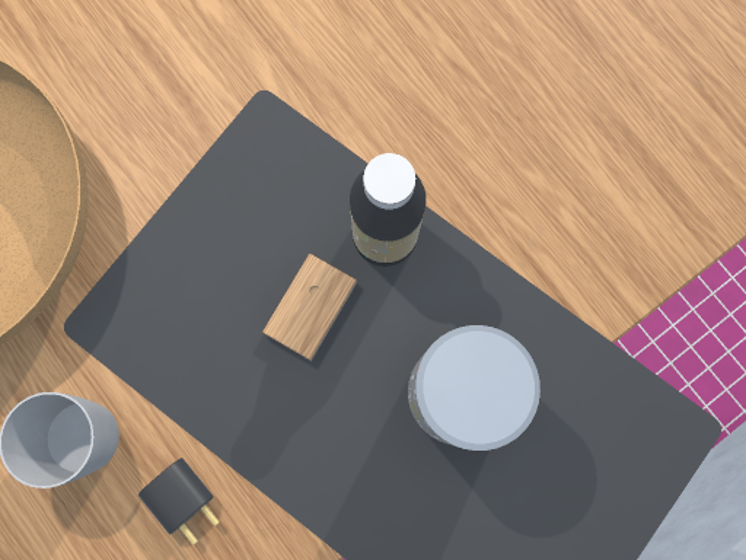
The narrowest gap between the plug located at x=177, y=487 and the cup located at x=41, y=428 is 3.3 cm.
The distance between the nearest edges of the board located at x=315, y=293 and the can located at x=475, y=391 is 6.8 cm.
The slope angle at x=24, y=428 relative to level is 86 deg.
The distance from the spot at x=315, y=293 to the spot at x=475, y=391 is 16.1 cm.
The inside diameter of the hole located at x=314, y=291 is 0.8 cm.
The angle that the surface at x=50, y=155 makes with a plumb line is 55 deg.
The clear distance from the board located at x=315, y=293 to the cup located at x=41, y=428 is 12.1 cm.
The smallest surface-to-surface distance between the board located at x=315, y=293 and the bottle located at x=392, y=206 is 1.8 cm.
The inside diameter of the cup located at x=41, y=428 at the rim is 5.7 cm.
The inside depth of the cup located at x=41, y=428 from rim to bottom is 6.3 cm.
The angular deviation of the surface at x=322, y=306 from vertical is 90 deg.
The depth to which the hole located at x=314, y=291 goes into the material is 0.3 cm.
